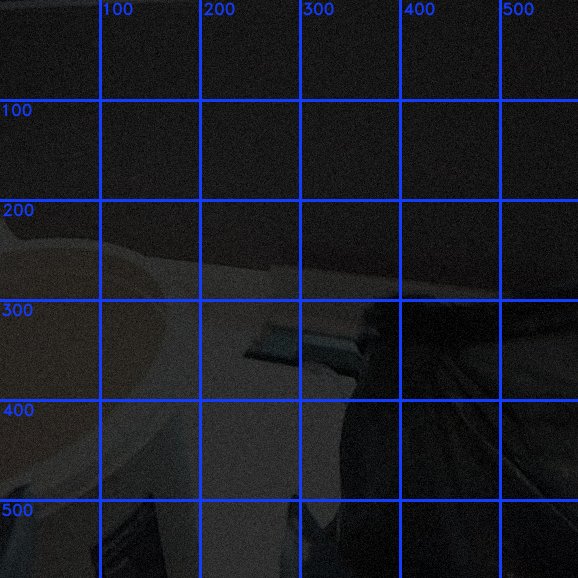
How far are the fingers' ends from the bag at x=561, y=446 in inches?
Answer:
11.4
